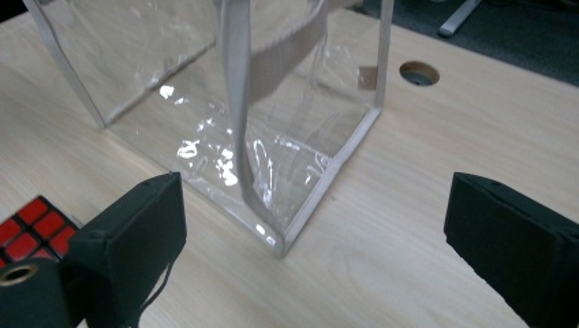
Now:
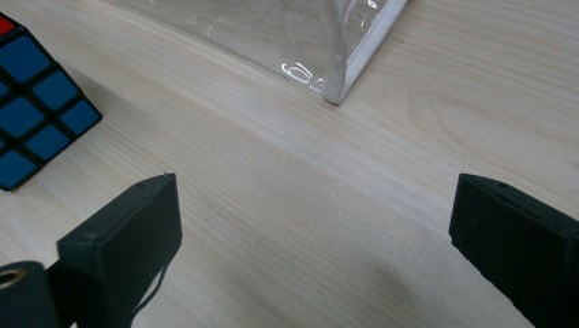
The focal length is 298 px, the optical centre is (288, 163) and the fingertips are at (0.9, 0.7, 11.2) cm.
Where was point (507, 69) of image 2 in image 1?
[401, 227]
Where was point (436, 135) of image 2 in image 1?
[344, 285]
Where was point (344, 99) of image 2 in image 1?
[287, 252]
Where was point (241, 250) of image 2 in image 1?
out of view
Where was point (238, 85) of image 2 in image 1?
[218, 236]
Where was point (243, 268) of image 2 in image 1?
out of view
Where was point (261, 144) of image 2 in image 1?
[230, 288]
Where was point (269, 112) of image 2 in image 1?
[237, 262]
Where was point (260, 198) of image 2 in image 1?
out of view
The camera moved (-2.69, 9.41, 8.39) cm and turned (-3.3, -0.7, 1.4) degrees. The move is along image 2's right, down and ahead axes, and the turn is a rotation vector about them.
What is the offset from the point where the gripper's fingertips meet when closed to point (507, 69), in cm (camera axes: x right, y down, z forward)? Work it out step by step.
Same point in image 1: (401, 227)
Lens distortion: small
Corrected for the turn = (401, 227) rotated by (3.3, 0.7, -1.4) degrees = (405, 207)
Shift in y = 207 - 69 = 138 px
Pixels from centre = 207 - 163 = 44 px
Depth = (focal length * move down - pixels from centre * move ahead) / shift = (298 * 9.41 - 44 * 8.39) / 138 = (2804.18 - 369.16) / 138 = 2435.02 / 138 = 17.6 cm
Right of the camera: about 13.1 cm
Down from the camera: about -5.7 cm
From the fingertips = (right, down, depth) - fingertips = (13.1, -5.7, 17.6) - (0.9, 0.7, 11.2) = (12.2, -6.4, 6.4) cm
Between the fingers? no
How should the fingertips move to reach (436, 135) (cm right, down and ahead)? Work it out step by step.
Same point in image 1: (344, 285)
Lens distortion: small
Corrected for the turn = (344, 285) rotated by (3.3, 0.7, -1.4) degrees = (349, 264)
Shift in y = 264 - 135 = 129 px
Pixels from centre = 264 - 163 = 101 px
Depth = (focal length * move down - pixels from centre * move ahead) / shift = (298 * 9.41 - 101 * 8.39) / 129 = (2804.18 - 847.39) / 129 = 1956.79 / 129 = 15.2 cm
Right of the camera = (x - centre x) * depth / focal length = (436 - 288) * 15.2 / 298 = 7.5 cm
Down from the camera = (y - centre y) * depth / focal length = (135 - 163) * 15.2 / 298 = -1.4 cm
From the fingertips = (right, down, depth) - fingertips = (7.5, -1.4, 15.2) - (0.9, 0.7, 11.2) = (6.6, -2.1, 4.0) cm
Between the fingers? no
